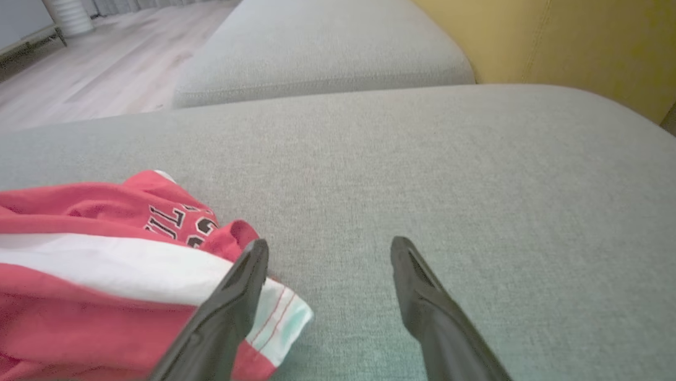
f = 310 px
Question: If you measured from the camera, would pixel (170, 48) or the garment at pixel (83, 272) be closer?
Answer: The garment at pixel (83, 272).

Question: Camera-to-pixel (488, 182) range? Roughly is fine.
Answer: 231 mm.

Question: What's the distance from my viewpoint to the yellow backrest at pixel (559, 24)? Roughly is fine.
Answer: 445 mm.

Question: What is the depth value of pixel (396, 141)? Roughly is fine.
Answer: 277 mm.

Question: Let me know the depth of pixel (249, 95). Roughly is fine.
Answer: 531 mm.

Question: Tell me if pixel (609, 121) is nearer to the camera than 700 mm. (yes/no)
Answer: Yes.

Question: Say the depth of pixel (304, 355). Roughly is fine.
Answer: 142 mm.

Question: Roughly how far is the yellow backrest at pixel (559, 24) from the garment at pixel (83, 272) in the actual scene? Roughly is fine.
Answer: 588 mm.

